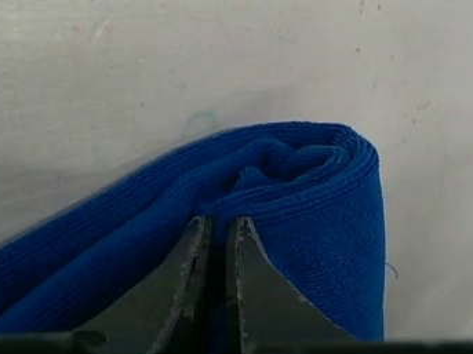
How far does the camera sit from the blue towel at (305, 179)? ~16 cm
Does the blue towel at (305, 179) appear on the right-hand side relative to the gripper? Yes
